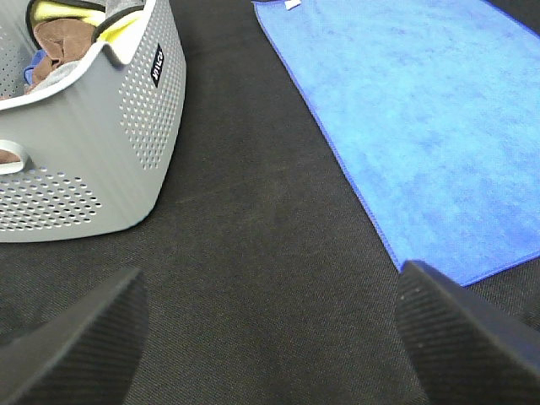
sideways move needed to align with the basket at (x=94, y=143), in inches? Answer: Best guess: 5.6 inches left.
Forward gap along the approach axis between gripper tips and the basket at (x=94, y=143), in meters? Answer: Approximately 0.242 meters.
